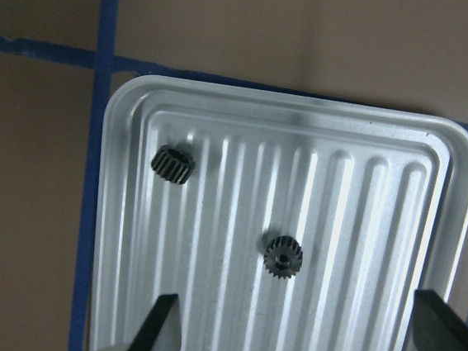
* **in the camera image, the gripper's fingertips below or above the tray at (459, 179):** below
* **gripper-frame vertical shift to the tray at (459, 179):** up 0.042 m
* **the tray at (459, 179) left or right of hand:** right
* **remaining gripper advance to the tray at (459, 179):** 0.053 m
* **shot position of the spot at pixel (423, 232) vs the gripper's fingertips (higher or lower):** higher
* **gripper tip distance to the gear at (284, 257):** 0.058 m
